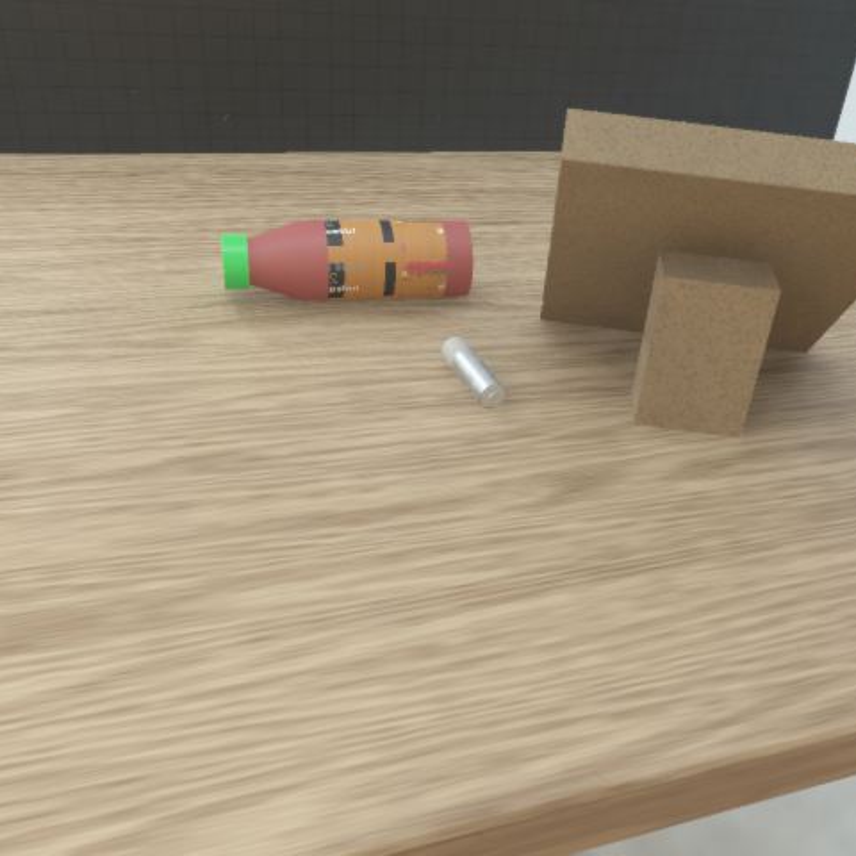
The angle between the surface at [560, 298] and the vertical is 42°.
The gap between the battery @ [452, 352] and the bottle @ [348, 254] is 5.9 centimeters.
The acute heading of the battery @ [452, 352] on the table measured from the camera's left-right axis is 69°.
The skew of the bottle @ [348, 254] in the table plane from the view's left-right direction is 11°.
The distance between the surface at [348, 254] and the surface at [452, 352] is 8.9 centimeters.
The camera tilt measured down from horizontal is 33°.
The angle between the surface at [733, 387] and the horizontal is 90°.
